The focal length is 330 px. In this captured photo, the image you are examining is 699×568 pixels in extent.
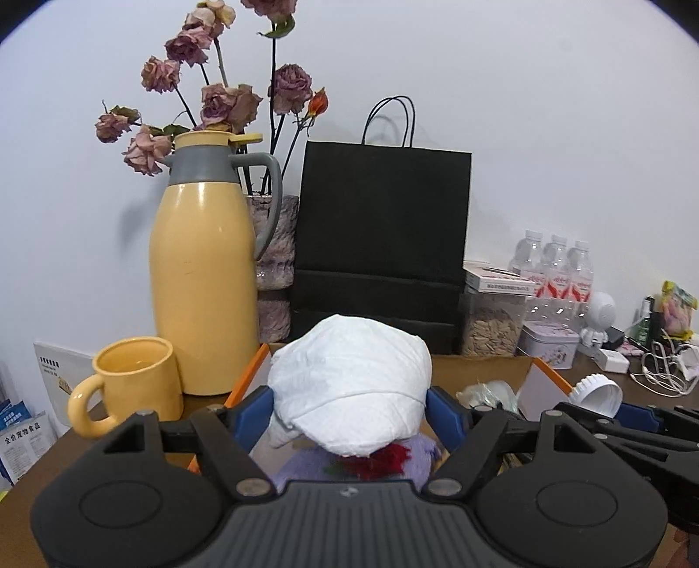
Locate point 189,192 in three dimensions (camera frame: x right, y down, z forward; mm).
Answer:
(-180, -138, 313)

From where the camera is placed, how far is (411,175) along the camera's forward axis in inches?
17.34

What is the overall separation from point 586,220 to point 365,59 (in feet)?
1.810

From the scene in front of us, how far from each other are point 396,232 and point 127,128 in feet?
1.614

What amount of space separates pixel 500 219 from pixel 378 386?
1.787 feet

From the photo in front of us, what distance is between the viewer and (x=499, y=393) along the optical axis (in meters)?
0.307

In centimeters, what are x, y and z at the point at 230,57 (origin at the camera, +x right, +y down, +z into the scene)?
(-24.1, -52.1, 46.8)

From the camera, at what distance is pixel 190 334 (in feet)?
1.110

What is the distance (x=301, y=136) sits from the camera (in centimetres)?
52.3

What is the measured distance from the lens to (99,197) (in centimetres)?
56.9

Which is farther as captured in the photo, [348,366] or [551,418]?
[348,366]

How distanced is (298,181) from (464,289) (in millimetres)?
348

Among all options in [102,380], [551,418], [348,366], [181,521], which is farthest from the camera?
[102,380]

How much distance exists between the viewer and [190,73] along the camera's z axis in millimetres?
474

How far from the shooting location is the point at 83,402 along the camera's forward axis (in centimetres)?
22.0

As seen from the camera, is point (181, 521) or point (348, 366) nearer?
point (181, 521)

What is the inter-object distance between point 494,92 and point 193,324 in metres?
0.649

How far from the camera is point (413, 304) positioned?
1.613 ft

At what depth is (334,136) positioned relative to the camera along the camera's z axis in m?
0.523

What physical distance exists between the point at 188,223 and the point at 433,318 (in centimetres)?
37.0

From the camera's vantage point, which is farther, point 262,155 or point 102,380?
point 262,155

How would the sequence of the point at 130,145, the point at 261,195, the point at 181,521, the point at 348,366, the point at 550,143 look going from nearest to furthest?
the point at 181,521
the point at 348,366
the point at 130,145
the point at 261,195
the point at 550,143

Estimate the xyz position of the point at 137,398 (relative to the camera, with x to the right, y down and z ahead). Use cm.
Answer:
(-21.0, 8.2, 26.2)
